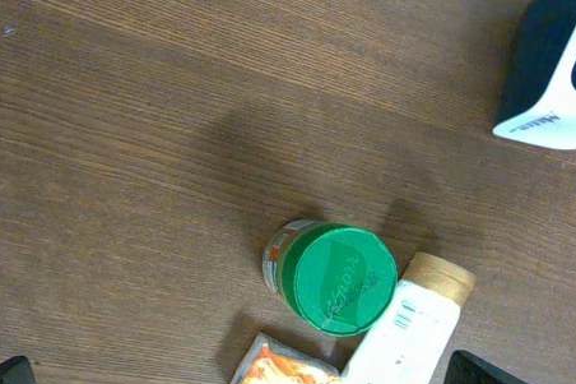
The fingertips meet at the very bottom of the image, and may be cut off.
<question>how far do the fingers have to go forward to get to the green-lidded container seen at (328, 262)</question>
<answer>About 13.8 cm</answer>
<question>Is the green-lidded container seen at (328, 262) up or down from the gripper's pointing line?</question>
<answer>Down</answer>
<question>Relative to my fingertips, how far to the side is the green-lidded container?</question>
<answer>Right by 5.0 cm</answer>
